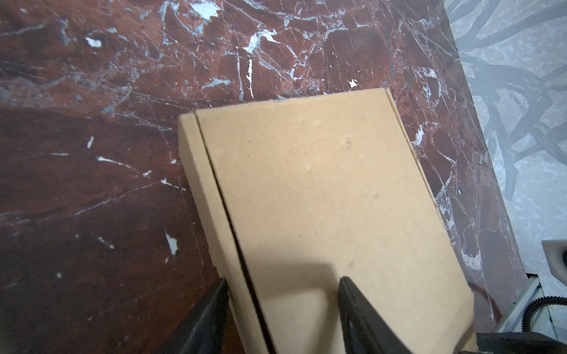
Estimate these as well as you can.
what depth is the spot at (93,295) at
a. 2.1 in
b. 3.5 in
b

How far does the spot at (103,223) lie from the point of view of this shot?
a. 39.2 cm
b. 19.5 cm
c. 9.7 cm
c

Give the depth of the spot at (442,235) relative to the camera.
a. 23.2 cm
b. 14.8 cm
b

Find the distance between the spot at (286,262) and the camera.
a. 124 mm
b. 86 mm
b

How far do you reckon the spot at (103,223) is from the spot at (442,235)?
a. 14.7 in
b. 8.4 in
b

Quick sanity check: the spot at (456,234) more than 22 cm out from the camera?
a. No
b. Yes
b

